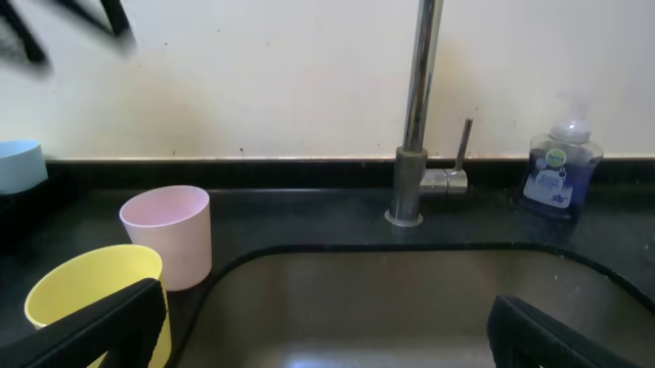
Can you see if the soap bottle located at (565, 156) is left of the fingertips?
No.

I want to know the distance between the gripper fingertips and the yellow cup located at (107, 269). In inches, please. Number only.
9

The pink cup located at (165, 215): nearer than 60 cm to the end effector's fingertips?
Yes.

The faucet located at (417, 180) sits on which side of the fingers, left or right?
right

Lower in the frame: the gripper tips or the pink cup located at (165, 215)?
The gripper tips.

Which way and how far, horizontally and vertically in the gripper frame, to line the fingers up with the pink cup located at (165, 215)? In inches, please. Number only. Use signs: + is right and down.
-6, 4

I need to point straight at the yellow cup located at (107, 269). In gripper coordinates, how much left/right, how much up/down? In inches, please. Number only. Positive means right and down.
-7, 4

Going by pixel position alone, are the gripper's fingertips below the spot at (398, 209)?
Yes.

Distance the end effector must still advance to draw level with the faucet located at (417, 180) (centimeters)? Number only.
29

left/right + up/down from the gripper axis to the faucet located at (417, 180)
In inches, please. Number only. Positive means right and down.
4, 4

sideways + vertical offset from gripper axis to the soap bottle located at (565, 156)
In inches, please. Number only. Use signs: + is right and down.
12, 4

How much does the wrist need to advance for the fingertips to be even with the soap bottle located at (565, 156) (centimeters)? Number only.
32

